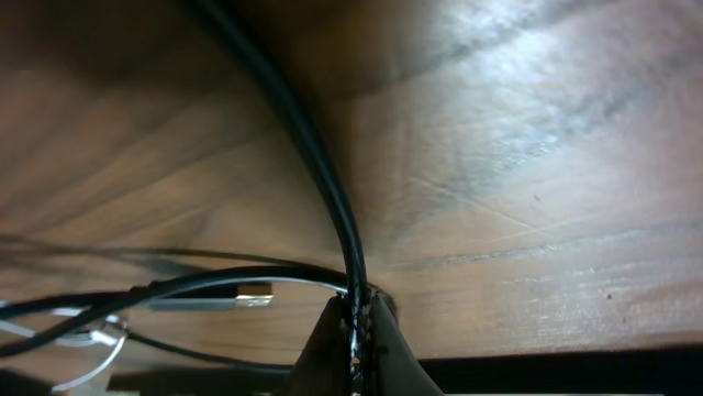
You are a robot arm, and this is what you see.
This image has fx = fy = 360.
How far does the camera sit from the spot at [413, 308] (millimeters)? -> 134 millimeters
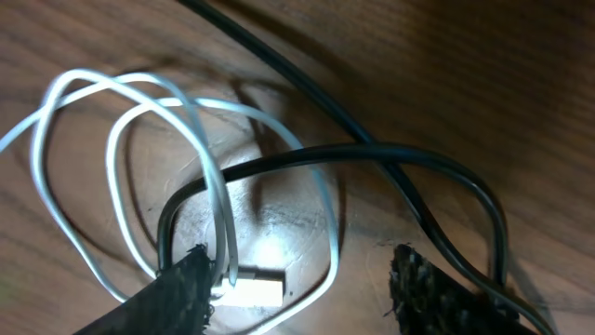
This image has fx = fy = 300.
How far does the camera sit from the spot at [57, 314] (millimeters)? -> 151 millimeters
